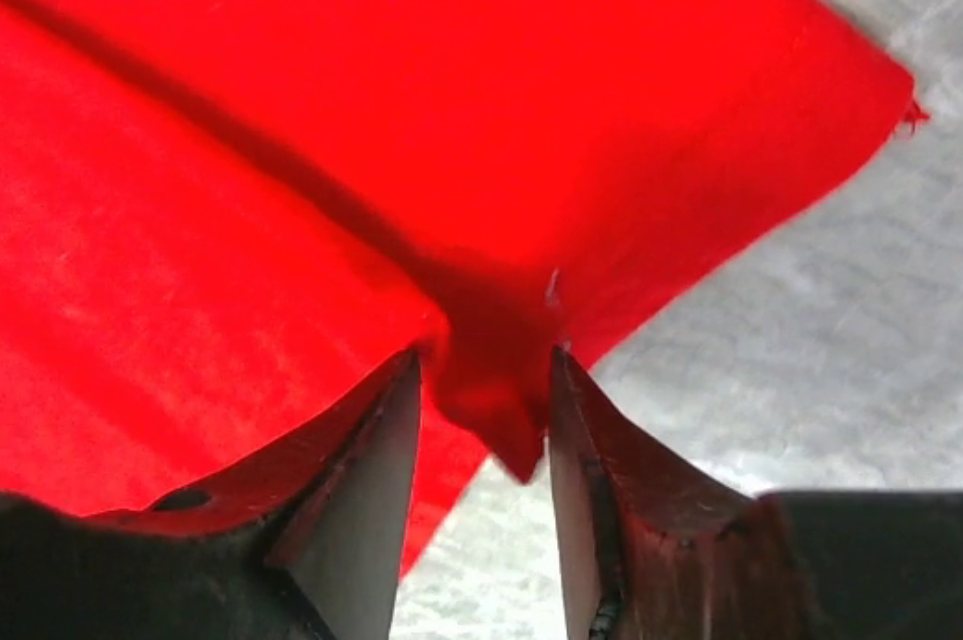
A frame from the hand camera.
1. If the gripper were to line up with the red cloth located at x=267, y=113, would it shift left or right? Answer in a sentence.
Horizontally, the red cloth located at x=267, y=113 is offset from the gripper to the left.
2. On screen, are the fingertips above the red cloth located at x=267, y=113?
No.
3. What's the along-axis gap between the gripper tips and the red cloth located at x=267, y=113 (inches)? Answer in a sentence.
Only counting the approach direction, the red cloth located at x=267, y=113 is forward of the fingertip plane by 1.0 in.
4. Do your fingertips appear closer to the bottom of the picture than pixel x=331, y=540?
No.
